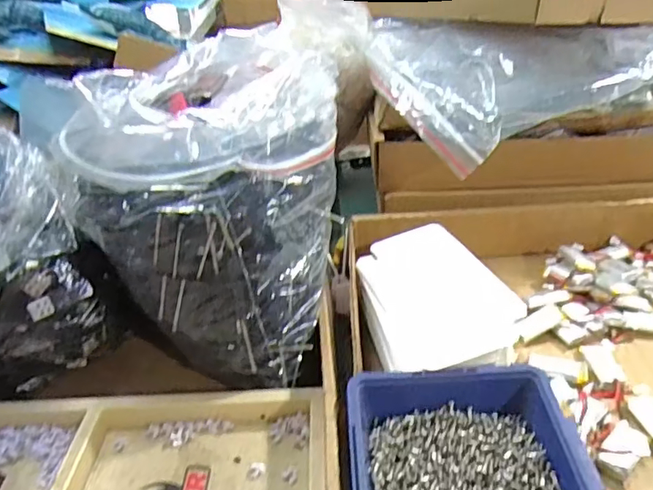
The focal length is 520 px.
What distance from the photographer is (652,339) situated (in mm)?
424

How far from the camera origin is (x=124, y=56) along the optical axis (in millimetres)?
759

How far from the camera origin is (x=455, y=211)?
51.9cm

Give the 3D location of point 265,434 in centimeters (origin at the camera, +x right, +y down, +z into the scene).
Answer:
(-4.3, 13.2, 36.4)

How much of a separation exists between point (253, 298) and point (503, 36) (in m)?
0.389

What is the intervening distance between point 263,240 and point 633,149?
1.377 feet

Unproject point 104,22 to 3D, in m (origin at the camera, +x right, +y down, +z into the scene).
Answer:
(-0.388, -0.389, 0.913)

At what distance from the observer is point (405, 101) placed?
1.609 ft

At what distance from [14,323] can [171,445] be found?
13.5 cm

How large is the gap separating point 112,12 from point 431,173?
2.310ft

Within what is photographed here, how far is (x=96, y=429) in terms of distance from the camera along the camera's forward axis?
363mm

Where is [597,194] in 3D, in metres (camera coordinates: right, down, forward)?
(0.293, -0.054, 0.565)

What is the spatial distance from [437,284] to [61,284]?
28.2 cm

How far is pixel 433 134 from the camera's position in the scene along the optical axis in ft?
1.522

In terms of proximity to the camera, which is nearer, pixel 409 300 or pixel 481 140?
pixel 409 300

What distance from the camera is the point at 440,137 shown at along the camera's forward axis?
46.1 cm

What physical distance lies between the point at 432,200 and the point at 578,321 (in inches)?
7.60

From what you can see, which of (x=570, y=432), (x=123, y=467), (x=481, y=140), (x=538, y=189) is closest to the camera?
(x=570, y=432)

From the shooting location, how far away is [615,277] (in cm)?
46.2

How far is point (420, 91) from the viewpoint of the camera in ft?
1.608

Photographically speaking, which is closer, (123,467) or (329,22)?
(123,467)

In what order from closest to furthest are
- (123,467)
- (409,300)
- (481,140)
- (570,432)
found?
(570,432) < (123,467) < (409,300) < (481,140)
